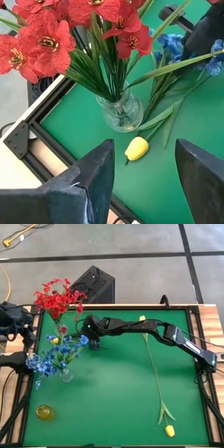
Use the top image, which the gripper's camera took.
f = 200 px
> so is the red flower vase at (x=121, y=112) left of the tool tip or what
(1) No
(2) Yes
2
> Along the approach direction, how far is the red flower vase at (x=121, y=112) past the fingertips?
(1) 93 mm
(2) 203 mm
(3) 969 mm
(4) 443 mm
2
